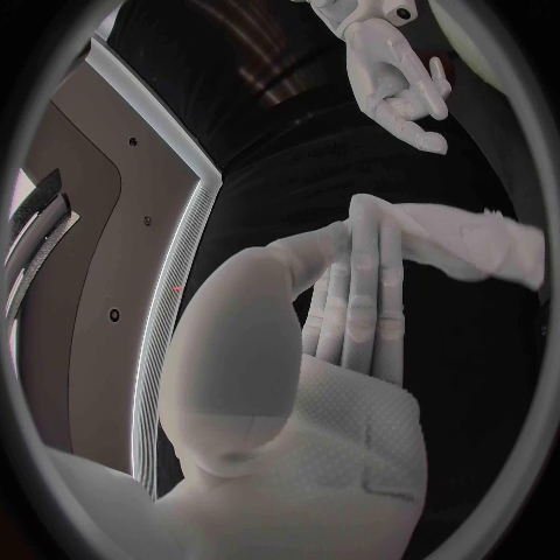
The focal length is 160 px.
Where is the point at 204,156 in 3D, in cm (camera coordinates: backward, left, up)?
(-125.1, 74.7, 95.6)

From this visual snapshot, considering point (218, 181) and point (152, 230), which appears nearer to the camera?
point (152, 230)

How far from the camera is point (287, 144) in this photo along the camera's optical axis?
1.042 metres

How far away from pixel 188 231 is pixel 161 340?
72.4cm

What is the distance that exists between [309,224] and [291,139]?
0.745 metres

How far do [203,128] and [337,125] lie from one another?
1.128 m

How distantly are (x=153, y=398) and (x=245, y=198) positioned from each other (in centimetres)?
129.8

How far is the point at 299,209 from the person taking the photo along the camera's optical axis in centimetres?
75.9

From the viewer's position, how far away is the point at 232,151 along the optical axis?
1.244 metres

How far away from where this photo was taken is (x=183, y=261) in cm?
112.6

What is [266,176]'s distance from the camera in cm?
103.0

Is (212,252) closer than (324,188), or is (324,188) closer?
(324,188)

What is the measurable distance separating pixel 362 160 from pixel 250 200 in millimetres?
729

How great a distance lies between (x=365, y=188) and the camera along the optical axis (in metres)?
0.599

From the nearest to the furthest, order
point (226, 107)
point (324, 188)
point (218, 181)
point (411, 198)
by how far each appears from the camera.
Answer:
point (411, 198), point (324, 188), point (226, 107), point (218, 181)

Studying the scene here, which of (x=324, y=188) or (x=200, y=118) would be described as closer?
(x=324, y=188)

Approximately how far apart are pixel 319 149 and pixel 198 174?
107.1 centimetres

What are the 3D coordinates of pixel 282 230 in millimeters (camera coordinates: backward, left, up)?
(-769, -3, 199)

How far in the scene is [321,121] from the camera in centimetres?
89.6

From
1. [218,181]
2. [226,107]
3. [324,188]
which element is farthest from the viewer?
[218,181]

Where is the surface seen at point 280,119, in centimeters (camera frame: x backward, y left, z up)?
(-98.8, 1.3, 99.6)

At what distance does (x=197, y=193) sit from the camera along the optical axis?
122.5 cm

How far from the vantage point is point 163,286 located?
0.989m
